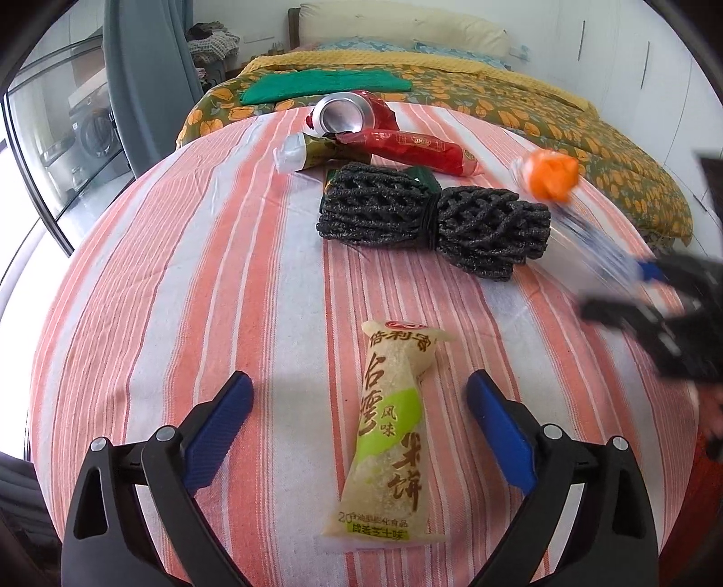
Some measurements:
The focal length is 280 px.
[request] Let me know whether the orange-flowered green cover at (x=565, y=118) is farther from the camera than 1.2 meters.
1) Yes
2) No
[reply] 2
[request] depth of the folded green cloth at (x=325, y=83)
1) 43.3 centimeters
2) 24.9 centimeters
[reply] 1
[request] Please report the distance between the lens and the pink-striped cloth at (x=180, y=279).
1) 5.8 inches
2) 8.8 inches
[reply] 1
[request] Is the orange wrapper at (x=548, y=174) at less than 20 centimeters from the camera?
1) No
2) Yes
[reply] 2
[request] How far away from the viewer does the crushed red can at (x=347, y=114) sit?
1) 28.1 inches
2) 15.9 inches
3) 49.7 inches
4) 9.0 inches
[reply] 4
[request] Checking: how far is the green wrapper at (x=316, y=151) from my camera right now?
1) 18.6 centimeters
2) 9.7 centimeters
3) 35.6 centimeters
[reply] 1
